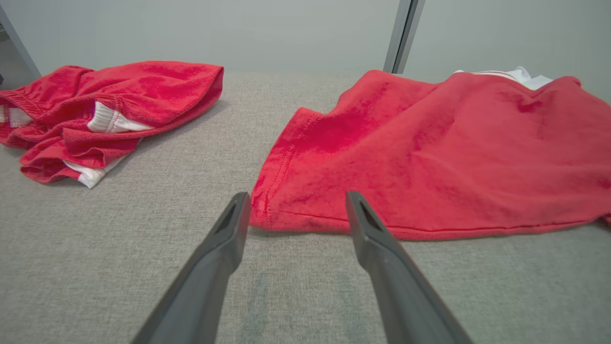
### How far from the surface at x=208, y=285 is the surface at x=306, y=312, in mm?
81 mm

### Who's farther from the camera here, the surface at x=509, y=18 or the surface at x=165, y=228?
the surface at x=509, y=18

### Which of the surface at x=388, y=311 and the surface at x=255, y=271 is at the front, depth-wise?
the surface at x=388, y=311

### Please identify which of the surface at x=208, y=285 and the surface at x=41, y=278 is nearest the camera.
the surface at x=208, y=285

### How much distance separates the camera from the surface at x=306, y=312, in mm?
127 mm

